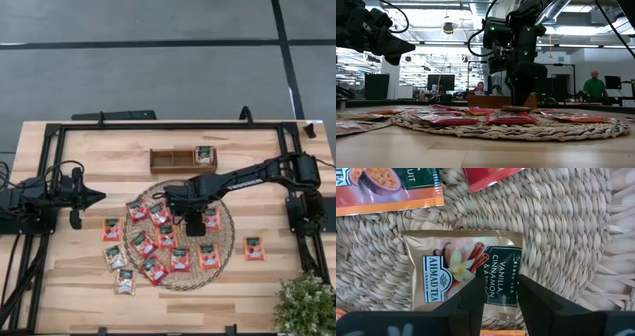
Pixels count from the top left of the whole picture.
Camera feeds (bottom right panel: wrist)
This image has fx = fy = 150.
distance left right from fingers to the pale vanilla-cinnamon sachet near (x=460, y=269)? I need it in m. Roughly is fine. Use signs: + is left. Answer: +0.03
